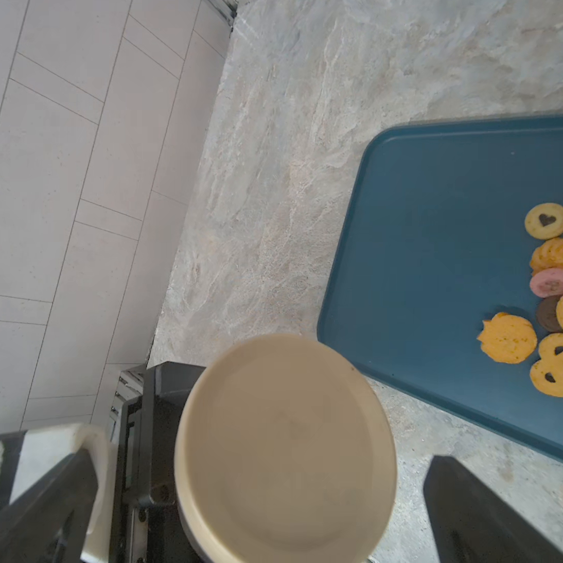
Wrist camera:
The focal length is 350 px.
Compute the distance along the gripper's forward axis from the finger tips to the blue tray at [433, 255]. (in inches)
11.0 in.
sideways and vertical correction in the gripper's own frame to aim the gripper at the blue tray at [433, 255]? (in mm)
Move 186 mm right and 63 mm down.
